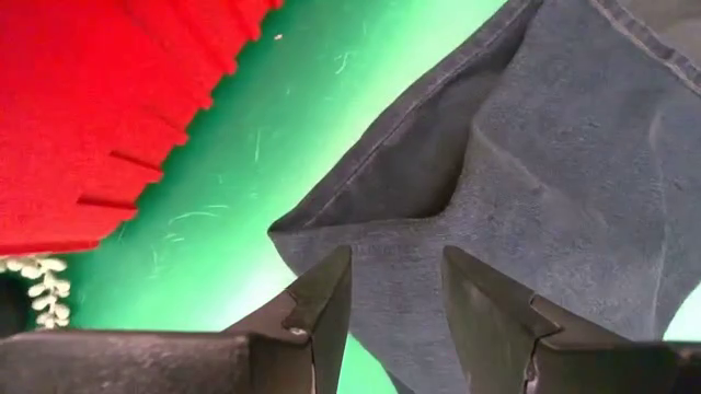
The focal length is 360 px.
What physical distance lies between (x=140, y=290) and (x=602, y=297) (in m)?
0.34

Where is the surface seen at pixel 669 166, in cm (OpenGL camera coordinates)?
(22.7, 2.5, -25.2)

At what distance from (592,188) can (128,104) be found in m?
0.31

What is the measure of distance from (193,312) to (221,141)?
13.2 centimetres

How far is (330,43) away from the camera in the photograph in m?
0.28

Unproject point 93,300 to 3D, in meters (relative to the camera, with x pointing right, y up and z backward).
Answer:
(-0.197, -0.075, -0.265)

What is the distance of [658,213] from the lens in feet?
0.82

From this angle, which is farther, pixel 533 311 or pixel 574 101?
pixel 574 101

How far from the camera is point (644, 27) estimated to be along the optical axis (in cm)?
25.6

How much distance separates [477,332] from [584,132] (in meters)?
0.24

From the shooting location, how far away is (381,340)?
247 millimetres

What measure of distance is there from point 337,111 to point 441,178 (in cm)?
9.6

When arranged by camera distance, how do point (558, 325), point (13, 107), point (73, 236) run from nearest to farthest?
1. point (558, 325)
2. point (13, 107)
3. point (73, 236)

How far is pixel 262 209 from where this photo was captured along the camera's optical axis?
10.68 inches

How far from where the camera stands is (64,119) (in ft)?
0.53

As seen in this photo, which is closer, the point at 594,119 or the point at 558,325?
the point at 558,325

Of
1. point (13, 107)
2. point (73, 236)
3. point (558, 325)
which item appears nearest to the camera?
point (558, 325)

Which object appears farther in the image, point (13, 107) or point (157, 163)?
point (157, 163)

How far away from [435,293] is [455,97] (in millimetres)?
147

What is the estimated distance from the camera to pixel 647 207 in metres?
0.25

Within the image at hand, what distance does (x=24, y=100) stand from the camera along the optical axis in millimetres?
140

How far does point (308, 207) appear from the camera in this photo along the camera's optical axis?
263 mm

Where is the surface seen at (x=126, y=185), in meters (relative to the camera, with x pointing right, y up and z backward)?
(-0.151, 0.010, -0.233)
